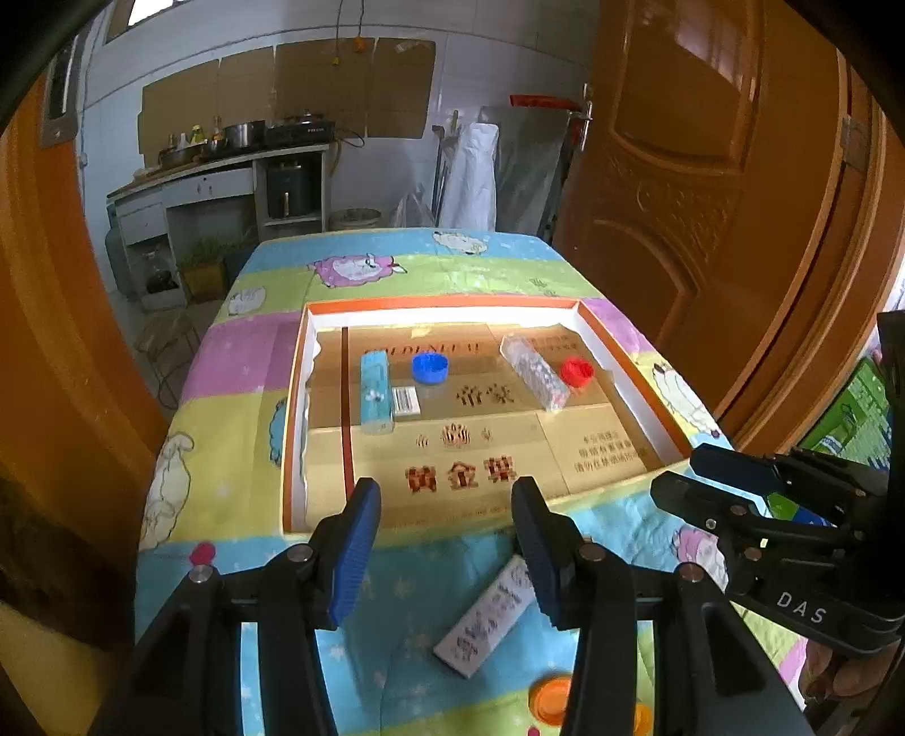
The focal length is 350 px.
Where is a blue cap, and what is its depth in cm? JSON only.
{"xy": [429, 366], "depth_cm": 28.8}
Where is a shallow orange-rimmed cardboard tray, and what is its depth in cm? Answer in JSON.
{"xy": [447, 466], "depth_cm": 23.3}
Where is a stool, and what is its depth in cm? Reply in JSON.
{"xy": [171, 325], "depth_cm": 90.0}
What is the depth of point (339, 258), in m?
0.46
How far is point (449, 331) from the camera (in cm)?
34.4
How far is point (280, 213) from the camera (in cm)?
135.6
